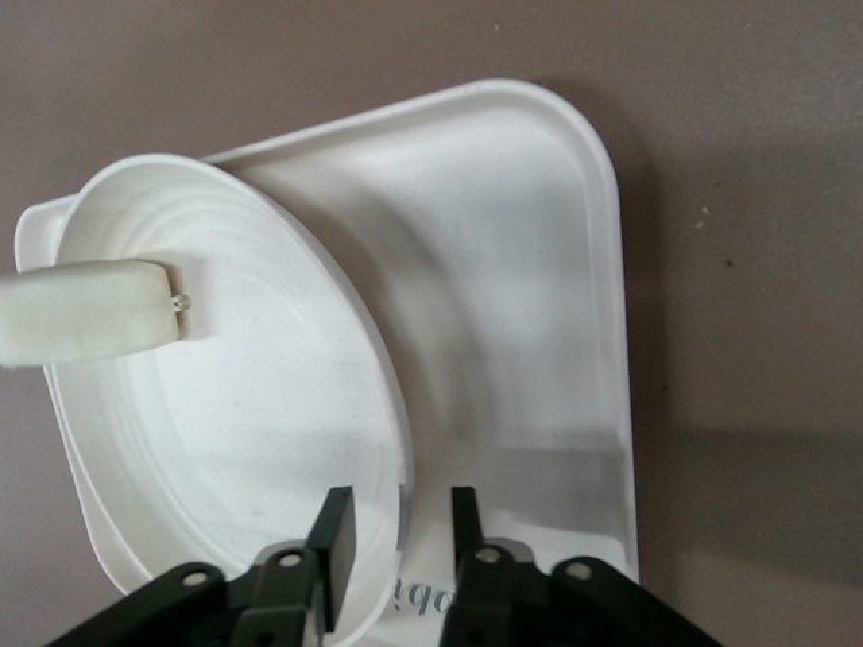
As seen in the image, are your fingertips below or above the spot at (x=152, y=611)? above
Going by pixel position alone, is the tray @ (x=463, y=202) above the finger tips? yes
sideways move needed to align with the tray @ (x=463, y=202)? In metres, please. 0.019 meters right
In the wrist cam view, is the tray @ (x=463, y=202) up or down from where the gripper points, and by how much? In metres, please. 0.097 meters up
